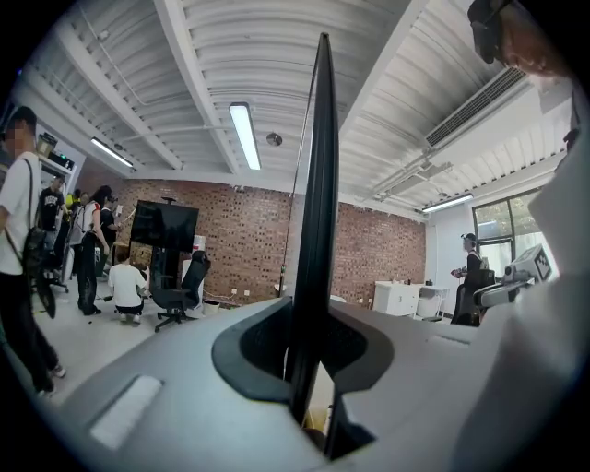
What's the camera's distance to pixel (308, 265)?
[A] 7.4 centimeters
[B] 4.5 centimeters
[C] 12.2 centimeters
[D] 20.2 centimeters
[A]
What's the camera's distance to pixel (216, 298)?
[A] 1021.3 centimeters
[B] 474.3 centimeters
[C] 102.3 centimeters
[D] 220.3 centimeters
[D]
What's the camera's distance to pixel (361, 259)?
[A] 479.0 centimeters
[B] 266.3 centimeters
[B]
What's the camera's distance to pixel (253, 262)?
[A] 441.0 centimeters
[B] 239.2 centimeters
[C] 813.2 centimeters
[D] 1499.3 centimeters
[B]
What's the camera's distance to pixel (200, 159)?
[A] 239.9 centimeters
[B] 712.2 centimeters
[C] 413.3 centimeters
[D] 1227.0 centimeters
[A]
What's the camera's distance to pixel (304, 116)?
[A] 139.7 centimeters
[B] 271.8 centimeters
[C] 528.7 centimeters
[A]
